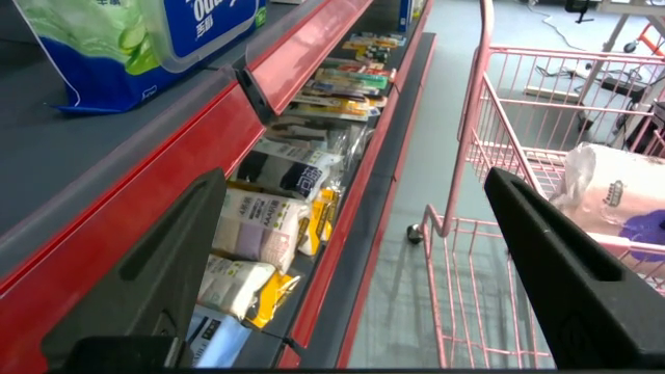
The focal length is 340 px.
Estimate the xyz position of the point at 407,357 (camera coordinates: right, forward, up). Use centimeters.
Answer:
(21.6, 98.5, -46.8)

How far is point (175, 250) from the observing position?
0.085 m

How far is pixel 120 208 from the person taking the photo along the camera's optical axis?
0.150 meters

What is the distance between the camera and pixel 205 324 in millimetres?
490

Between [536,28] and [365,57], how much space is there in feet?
7.819

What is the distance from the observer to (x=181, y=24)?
193 millimetres

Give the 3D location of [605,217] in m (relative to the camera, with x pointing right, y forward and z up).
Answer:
(0.332, 0.417, -0.028)

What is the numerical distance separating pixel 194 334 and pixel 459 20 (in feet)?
10.026

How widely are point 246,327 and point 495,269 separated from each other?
95.7cm

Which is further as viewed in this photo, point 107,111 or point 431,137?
point 431,137

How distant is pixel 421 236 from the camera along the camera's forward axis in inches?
48.65

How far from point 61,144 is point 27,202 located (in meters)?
0.041

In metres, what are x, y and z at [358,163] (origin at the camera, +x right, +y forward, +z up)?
(0.063, 0.812, 0.071)

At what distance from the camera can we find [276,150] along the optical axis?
69.2cm

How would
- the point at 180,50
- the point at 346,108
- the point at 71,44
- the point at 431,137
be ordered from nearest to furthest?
the point at 71,44 → the point at 180,50 → the point at 346,108 → the point at 431,137

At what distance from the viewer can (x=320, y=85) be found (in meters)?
1.081

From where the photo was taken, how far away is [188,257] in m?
0.092

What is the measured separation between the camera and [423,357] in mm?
988

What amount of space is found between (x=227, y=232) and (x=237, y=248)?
0.036 m

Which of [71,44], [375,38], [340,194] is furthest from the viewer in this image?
[375,38]

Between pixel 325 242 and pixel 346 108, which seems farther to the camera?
pixel 346 108

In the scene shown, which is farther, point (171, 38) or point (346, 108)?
point (346, 108)

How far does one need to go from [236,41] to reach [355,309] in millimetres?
851
